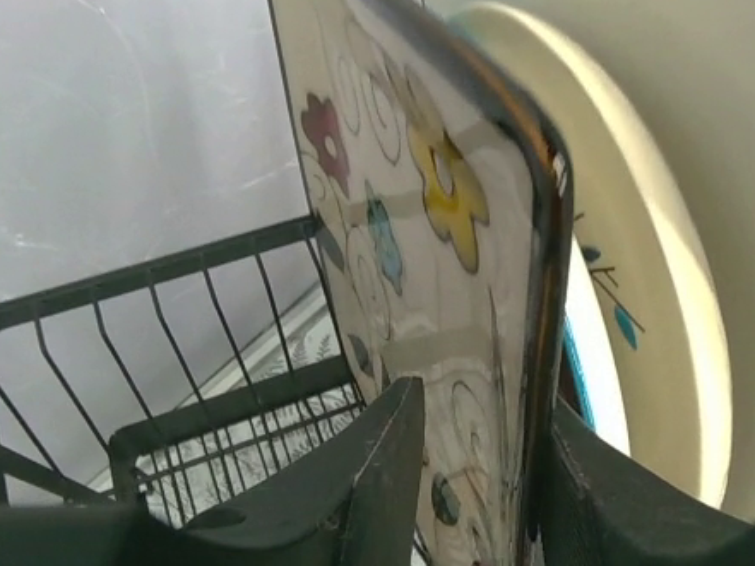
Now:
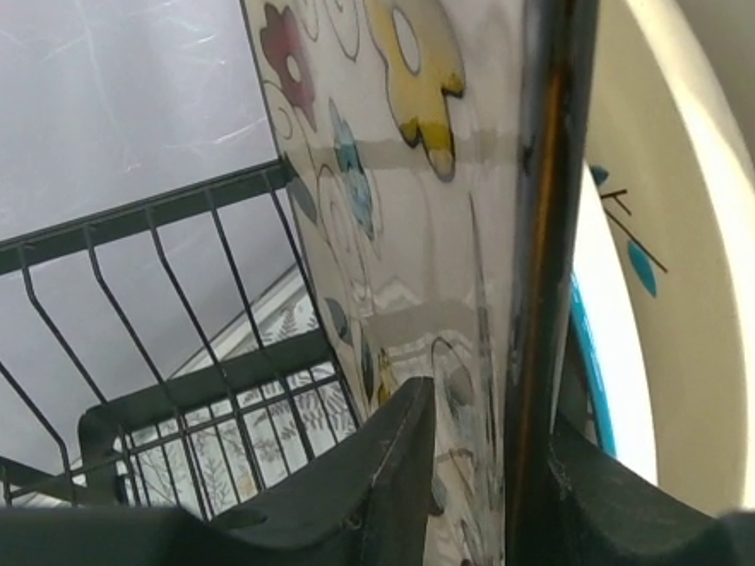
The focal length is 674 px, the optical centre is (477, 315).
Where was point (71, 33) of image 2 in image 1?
[132, 98]
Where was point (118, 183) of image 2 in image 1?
[158, 225]
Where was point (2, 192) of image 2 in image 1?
[61, 233]
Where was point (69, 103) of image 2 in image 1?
[124, 156]
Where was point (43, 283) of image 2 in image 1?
[86, 313]
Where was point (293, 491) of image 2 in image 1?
on the gripper
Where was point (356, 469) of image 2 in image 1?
on the gripper
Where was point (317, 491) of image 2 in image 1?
on the gripper
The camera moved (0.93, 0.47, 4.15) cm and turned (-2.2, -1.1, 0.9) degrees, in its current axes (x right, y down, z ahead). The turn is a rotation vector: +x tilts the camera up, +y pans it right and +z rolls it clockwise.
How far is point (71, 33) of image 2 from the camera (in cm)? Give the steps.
Same point in image 1: (132, 98)
Lens distortion: small
Without the rotation = (132, 98) rotated by (2.2, 1.1, -0.9) degrees = (140, 77)
Shift in x = 140 - 71 = 69 px
Pixels from centre = 140 - 477 = -337 px
Depth = (focal length * move right - pixels from centre * move ahead) / shift = (674 * 0.93 - (-337) * 4.15) / 69 = (626.82 - (-1398.55)) / 69 = 2025.37 / 69 = 29.4 cm
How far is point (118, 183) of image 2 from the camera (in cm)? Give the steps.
Same point in image 1: (158, 225)
Lens distortion: small
Without the rotation = (158, 225) rotated by (2.2, 1.1, -0.9) degrees = (170, 204)
Shift in x = 170 - 118 = 52 px
Pixels from centre = 170 - 477 = -307 px
Depth = (focal length * move right - pixels from centre * move ahead) / shift = (674 * 0.93 - (-307) * 4.15) / 52 = (626.82 - (-1274.05)) / 52 = 1900.87 / 52 = 36.6 cm
